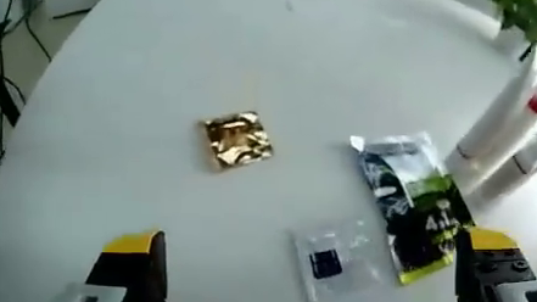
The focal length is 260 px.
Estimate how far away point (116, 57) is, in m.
0.29
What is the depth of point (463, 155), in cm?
25.3
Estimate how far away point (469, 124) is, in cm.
35.3
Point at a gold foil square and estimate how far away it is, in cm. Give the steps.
Pixel: (238, 140)
Opposite edges: (210, 147), (265, 131)
Size in pixels = sqrt((265 - 210)^2 + (147 - 131)^2) = 57 px
Physical size: about 5.8 cm
Depth = focal length * physical size / size in pixels = 260 * 5.8 / 57 = 26.5 cm
